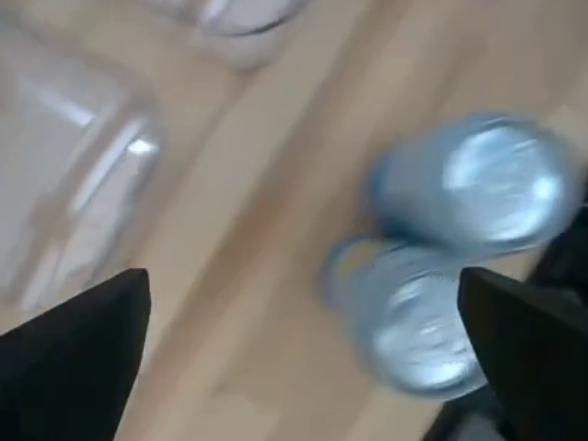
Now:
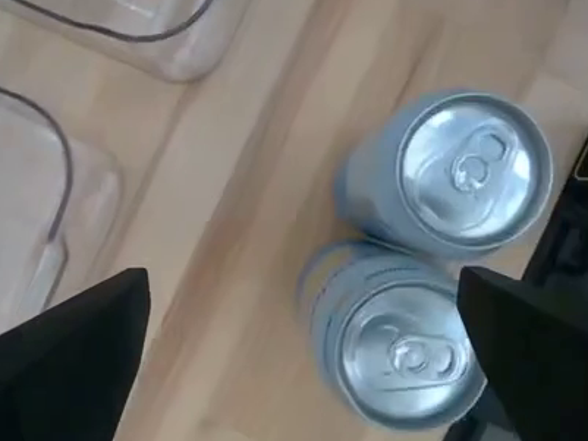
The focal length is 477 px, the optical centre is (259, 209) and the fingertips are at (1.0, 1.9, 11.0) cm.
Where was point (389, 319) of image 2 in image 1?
[420, 302]
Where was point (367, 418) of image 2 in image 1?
[388, 384]
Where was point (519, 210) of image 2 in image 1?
[539, 222]
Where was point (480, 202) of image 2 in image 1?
[509, 211]
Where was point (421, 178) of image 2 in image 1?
[462, 184]
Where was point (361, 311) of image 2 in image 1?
[397, 292]
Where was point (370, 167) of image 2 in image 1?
[415, 169]
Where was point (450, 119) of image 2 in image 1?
[493, 138]
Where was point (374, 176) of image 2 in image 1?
[420, 177]
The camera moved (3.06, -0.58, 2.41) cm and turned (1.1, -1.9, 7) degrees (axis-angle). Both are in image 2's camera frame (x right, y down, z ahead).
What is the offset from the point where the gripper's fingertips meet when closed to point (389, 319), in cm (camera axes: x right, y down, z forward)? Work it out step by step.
Same point in image 1: (420, 302)
Lens distortion: small
With the camera's turn undone = (420, 302) rotated by (-1.1, 1.9, -7) degrees = (449, 291)
Shift in x = 449 - 389 = 60 px
Pixels from centre = 449 - 259 = 190 px
Depth = (focal length * move right - pixels from centre * move ahead) / shift = (477 * 3.06 - 190 * 2.41) / 60 = (1459.62 - 457.9) / 60 = 1001.72 / 60 = 16.7 cm
Right of the camera = (x - centre x) * depth / focal length = (389 - 259) * 16.7 / 477 = 4.6 cm
Down from the camera = (y - centre y) * depth / focal length = (319 - 209) * 16.7 / 477 = 3.9 cm
Offset = (right, down, depth) - fingertips = (4.6, 3.9, 16.7) - (1.0, 1.9, 11.0) = (3.6, 2.0, 5.7) cm
Between the fingers? no
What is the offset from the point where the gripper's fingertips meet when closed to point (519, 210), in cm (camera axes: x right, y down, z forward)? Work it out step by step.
Same point in image 1: (539, 222)
Lens distortion: small
With the camera's turn undone = (539, 222) rotated by (-1.1, 1.9, -7) degrees = (561, 196)
Shift in x = 561 - 519 = 42 px
Pixels from centre = 561 - 259 = 302 px
Depth = (focal length * move right - pixels from centre * move ahead) / shift = (477 * 3.06 - 302 * 2.41) / 42 = (1459.62 - 727.82) / 42 = 731.8 / 42 = 17.4 cm
Right of the camera = (x - centre x) * depth / focal length = (519 - 259) * 17.4 / 477 = 9.5 cm
Down from the camera = (y - centre y) * depth / focal length = (210 - 209) * 17.4 / 477 = 0.0 cm
Offset = (right, down, depth) - fingertips = (9.5, 0.0, 17.4) - (1.0, 1.9, 11.0) = (8.5, -1.9, 6.4) cm
Between the fingers? no
